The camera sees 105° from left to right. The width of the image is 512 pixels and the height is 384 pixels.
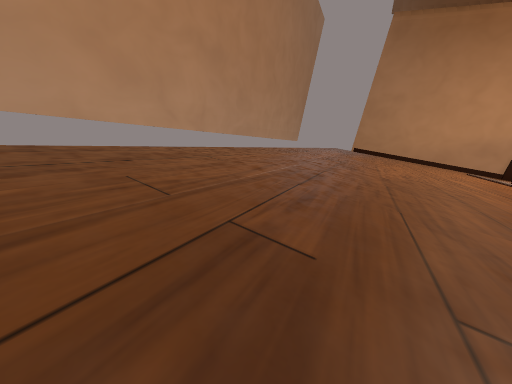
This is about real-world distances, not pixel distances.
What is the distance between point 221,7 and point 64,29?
1626mm

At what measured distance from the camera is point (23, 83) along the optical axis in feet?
3.784

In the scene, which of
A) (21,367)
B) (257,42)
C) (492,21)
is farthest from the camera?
(492,21)

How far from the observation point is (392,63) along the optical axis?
4.376 meters

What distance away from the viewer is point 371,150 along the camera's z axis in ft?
16.016

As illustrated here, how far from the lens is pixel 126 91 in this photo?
1622 mm

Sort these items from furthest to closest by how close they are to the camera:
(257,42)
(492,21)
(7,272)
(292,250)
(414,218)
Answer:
(492,21) > (257,42) > (414,218) > (292,250) > (7,272)

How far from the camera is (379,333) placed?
0.166m

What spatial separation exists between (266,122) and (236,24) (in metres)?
1.640

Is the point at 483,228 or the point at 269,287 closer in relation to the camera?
the point at 269,287

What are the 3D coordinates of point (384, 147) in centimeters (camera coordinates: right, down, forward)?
(310.5, -107.5, 474.1)

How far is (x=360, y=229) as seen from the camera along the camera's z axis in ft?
1.208

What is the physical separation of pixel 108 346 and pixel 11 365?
4.5 cm

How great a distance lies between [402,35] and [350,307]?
6.127 meters

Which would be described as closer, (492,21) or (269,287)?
(269,287)

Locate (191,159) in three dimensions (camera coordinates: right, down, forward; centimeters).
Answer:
(-23.6, -11.9, 71.9)

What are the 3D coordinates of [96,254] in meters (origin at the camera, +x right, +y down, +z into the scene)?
(-0.160, 0.063, 0.197)

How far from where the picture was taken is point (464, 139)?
13.301 feet

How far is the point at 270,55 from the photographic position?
10.797 ft

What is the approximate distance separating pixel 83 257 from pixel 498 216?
1109 millimetres

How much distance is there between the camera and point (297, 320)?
165 mm

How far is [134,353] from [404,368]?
18.7 centimetres

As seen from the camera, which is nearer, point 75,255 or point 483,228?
point 75,255
